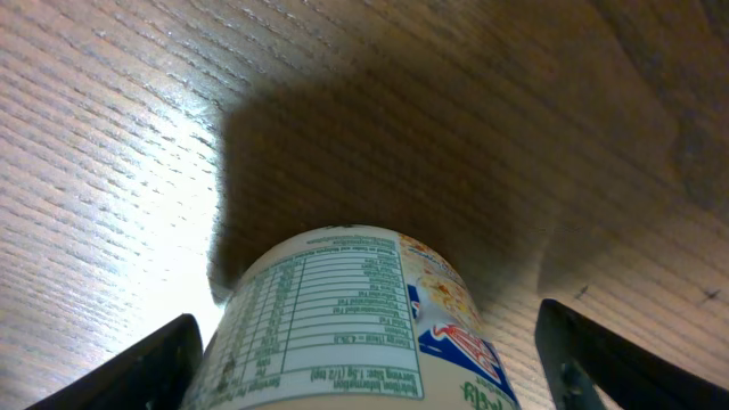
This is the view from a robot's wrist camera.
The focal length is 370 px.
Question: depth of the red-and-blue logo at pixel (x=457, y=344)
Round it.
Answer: about 6 cm

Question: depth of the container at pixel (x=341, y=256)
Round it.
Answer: about 8 cm

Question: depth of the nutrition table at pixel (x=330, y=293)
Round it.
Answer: about 7 cm

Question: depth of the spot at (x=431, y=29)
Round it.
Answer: about 8 cm

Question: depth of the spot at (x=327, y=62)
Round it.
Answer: about 8 cm

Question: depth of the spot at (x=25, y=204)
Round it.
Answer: about 9 cm

